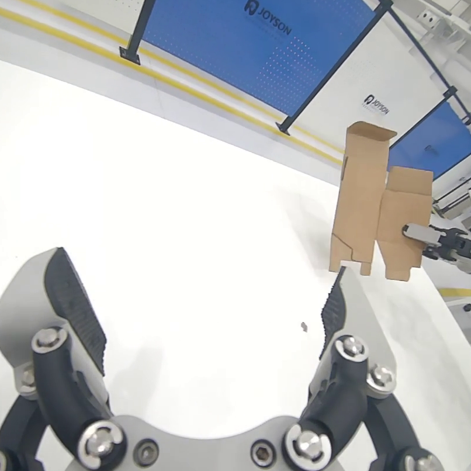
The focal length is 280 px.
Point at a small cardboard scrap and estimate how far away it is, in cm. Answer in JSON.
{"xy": [370, 212], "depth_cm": 42.2}
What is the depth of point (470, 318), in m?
2.381
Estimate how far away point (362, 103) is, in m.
2.535
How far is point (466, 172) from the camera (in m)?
3.680
